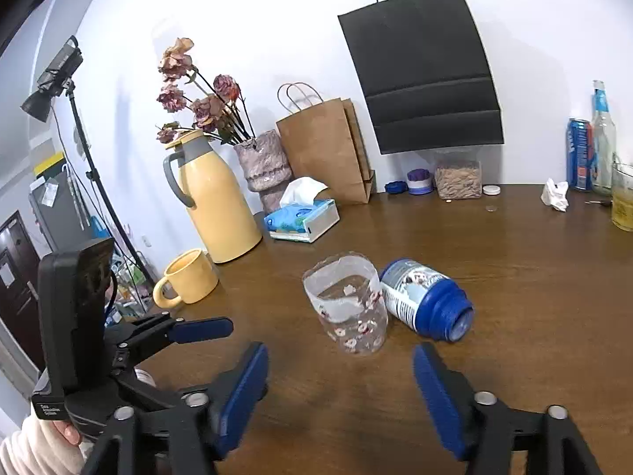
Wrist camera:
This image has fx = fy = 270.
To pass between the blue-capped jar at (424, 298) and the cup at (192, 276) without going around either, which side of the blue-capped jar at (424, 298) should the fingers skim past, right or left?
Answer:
Left.
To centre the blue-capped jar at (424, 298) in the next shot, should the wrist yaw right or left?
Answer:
Right.
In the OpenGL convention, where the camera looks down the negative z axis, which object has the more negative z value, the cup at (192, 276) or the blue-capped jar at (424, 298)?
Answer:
The cup.
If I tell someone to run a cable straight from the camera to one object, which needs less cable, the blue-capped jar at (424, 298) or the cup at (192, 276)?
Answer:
The blue-capped jar.
